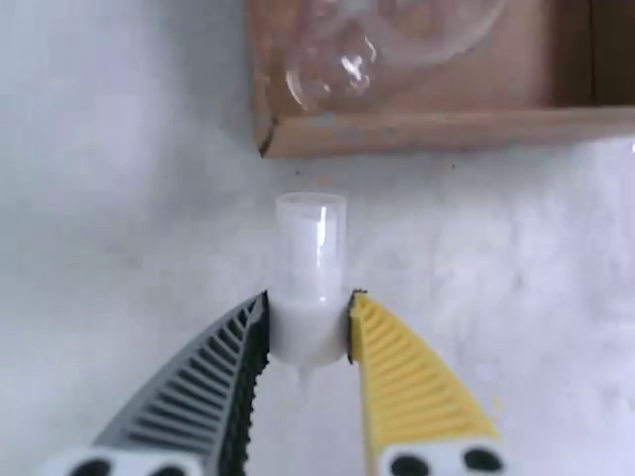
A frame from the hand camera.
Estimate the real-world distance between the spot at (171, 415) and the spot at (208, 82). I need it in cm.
Straight line: 13.2 centimeters.
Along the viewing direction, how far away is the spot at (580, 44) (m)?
0.202 meters, roughly.
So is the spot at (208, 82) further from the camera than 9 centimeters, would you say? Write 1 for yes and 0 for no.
1
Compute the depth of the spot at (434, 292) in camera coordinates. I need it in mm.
Its depth is about 196 millimeters.
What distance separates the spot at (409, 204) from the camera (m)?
I'd estimate 0.192 meters.
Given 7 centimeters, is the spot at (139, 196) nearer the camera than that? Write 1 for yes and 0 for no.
0
